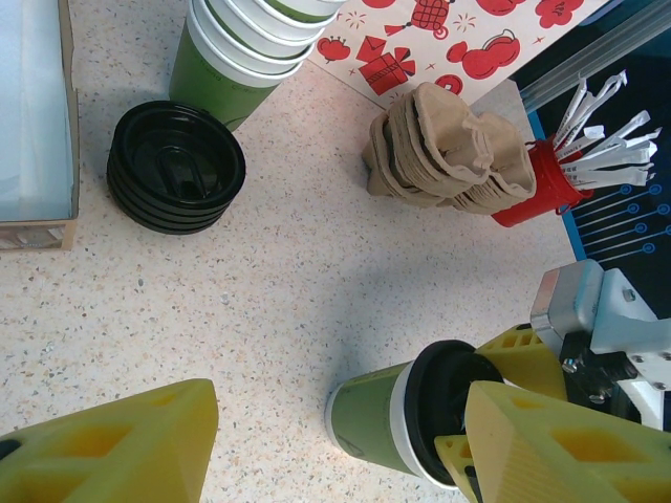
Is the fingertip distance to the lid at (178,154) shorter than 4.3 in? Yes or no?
No
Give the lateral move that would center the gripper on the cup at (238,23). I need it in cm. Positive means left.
+6.3
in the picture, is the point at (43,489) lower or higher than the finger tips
Lower
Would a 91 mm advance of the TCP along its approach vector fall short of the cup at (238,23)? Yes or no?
Yes
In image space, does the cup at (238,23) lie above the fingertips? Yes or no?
Yes
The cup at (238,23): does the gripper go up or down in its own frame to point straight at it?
up
